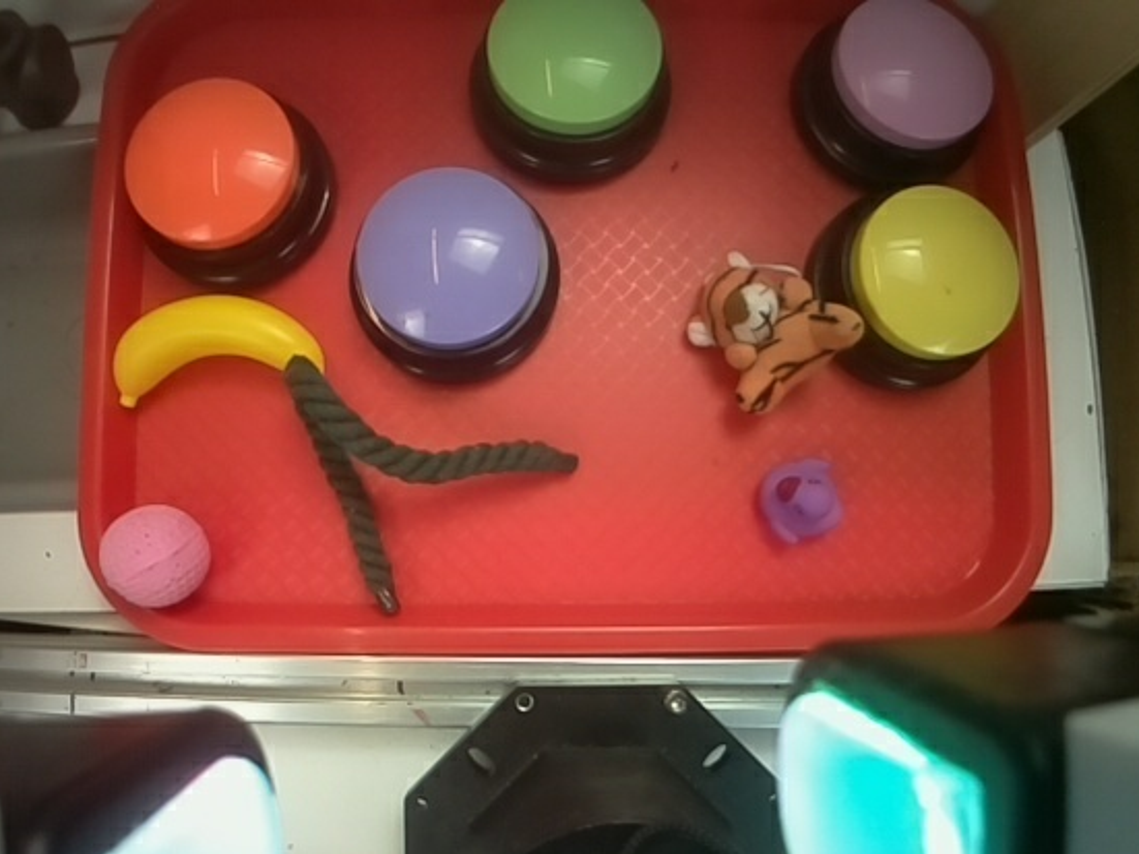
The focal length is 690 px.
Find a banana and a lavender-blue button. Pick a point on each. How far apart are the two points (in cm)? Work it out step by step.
Banana: pixel (213, 336), depth ~ 27.5 cm
Lavender-blue button: pixel (453, 261), depth ~ 25.9 cm
Gap across the image ~ 10.3 cm
Depth gap = 27.5 - 25.9 = 1.6 cm
Total distance = sqrt(gap across the image**2 + depth gap**2) = sqrt(10.3**2 + 1.6**2) = 10.4 cm
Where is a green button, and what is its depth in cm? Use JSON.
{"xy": [575, 63], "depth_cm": 26.9}
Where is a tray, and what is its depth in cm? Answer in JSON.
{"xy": [596, 577], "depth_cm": 29.1}
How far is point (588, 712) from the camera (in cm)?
27.5
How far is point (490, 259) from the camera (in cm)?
26.0
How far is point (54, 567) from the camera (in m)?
0.287
